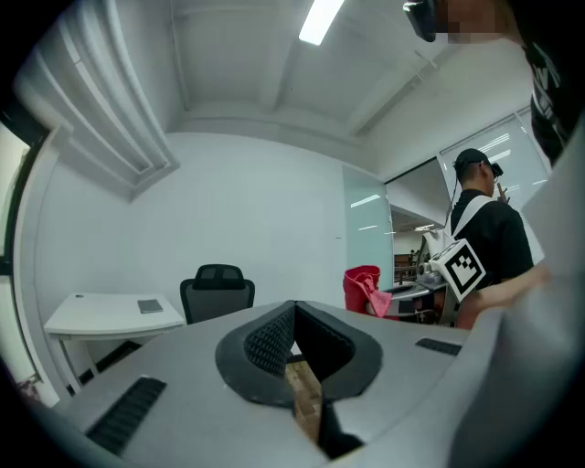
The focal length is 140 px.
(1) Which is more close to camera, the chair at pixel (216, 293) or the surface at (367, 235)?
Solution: the chair at pixel (216, 293)
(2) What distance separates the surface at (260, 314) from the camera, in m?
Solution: The depth is 0.082 metres.
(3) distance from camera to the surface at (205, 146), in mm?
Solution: 1255 millimetres from the camera.
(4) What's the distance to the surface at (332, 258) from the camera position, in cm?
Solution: 149.5 centimetres.
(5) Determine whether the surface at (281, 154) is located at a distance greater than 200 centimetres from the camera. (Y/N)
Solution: N.
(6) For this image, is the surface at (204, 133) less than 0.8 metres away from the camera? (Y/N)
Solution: N.
